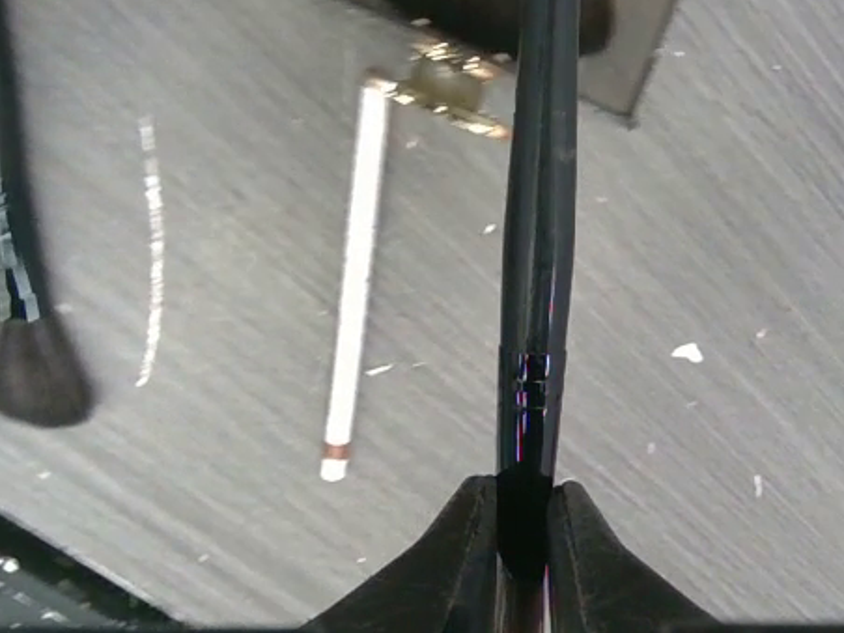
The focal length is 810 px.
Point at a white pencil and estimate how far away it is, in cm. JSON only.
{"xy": [378, 88], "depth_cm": 22.7}
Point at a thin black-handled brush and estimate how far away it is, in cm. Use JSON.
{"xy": [30, 385], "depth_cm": 23.9}
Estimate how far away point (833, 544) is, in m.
0.329
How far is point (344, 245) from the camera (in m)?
0.245
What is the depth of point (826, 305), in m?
0.287
